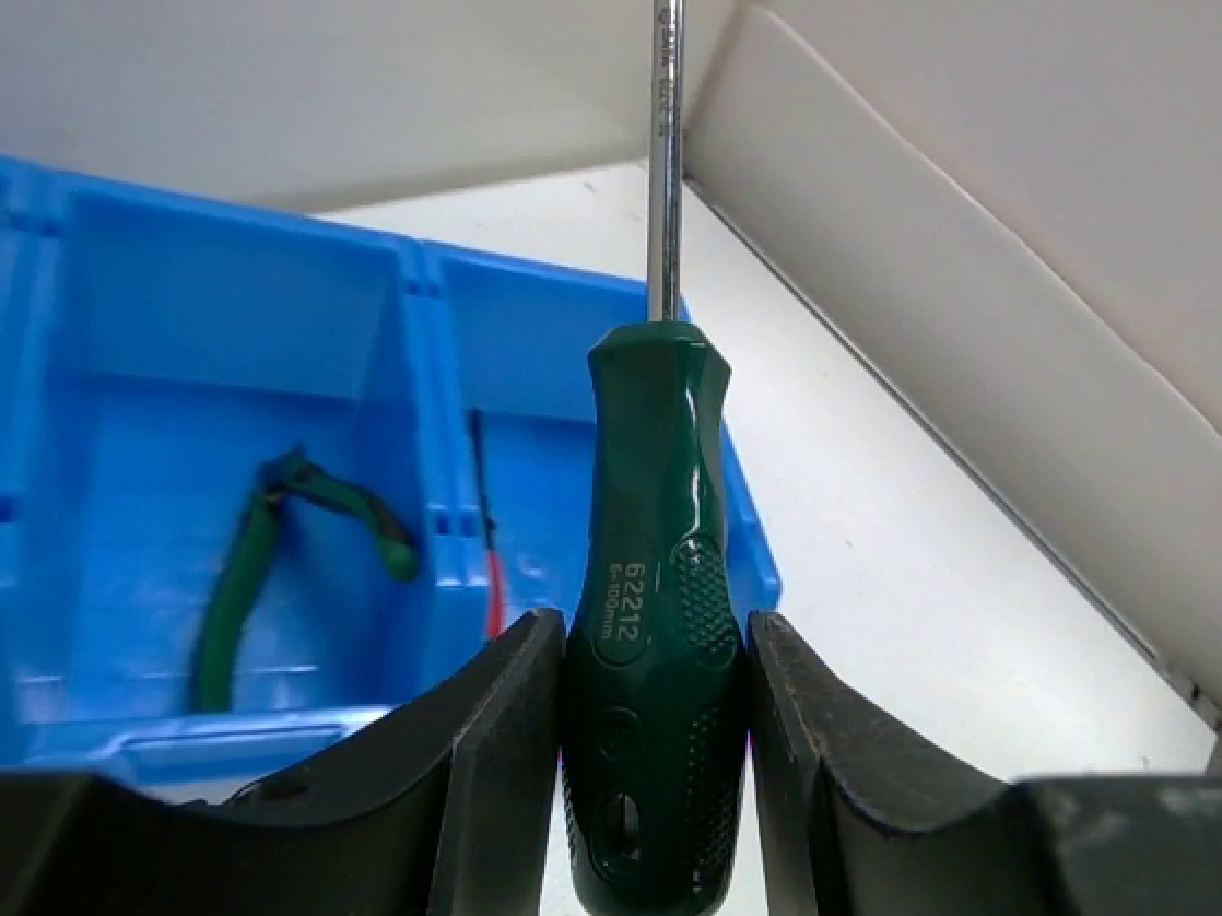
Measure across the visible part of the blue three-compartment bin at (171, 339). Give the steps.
Physical size: about 24.7 cm
Opposite edges: (207, 776), (314, 222)
Size in pixels = sqrt((314 - 207)^2 + (776 - 222)^2) = 564 px
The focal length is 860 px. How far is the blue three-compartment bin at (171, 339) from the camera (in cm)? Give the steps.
Depth = focal length * physical size / size in pixels = 860 * 24.7 / 564 = 37.7 cm
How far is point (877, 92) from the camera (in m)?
0.707
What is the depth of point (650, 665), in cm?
12.5
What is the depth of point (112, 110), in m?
0.423
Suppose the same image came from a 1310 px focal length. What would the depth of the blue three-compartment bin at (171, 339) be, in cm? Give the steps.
Depth = focal length * physical size / size in pixels = 1310 * 24.7 / 564 = 57.4 cm
